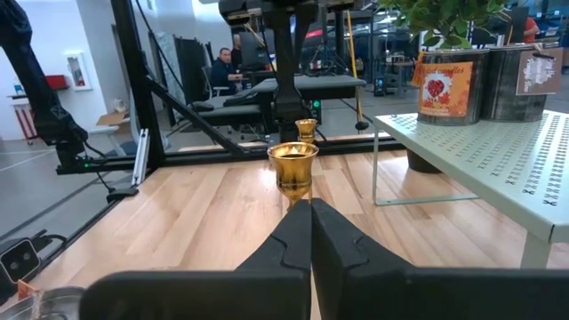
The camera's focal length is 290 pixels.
### how far is the spot at pixel column 24, row 281 from the spot at pixel column 452, row 66 in real life
In millimeters, please. Tell me briefly.
About 602 mm.

### Depth to the spot at pixel column 122, row 198, please. In millimeters, please. Answer in a sentence.
I'd estimate 603 mm.

### Quick one: depth of the spot at pixel column 24, row 281? In millimeters, please. Answer in a sentence.
It's 370 mm away.

### Can you tell how far the spot at pixel column 407, row 189 is from the camera? In millimeters, please. Tell me briefly.
Somewhere near 537 mm.

### Checking: how far is the spot at pixel column 397, row 130 from my camera right now? In millimeters, please. Tell me briefly.
367 mm.

### i need the depth for the spot at pixel column 164, row 14
In millimeters, please. Tell me briefly.
4997 mm from the camera.

### Which one is closer to the lens, the spot at pixel column 440, row 30 or the spot at pixel column 452, row 66, in this image? Answer in a sentence.
The spot at pixel column 452, row 66 is closer.

